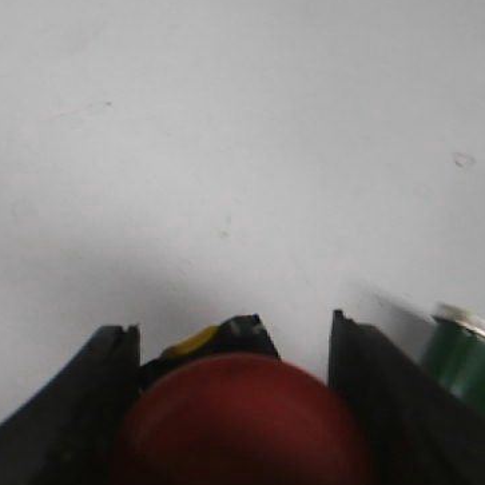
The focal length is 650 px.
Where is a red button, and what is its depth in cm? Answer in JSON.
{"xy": [242, 464], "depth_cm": 9.1}
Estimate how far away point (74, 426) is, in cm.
8.5
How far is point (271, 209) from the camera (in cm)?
26.9
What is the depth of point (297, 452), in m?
0.092
